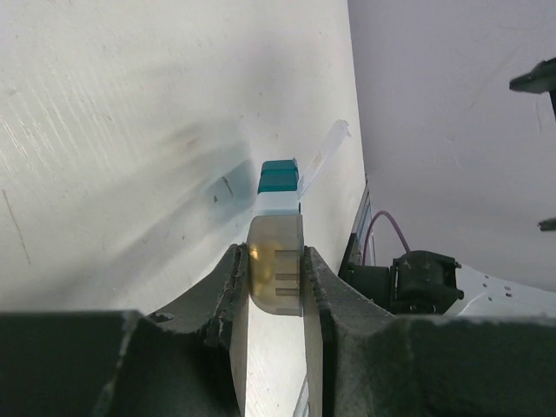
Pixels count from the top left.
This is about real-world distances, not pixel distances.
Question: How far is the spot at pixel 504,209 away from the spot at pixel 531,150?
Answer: 0.128 m

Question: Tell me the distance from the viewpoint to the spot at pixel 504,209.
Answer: 0.686 m

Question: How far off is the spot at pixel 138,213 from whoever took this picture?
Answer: 0.145 m

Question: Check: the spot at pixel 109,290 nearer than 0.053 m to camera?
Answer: No

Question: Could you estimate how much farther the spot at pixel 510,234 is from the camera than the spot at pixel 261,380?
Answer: 0.455 m

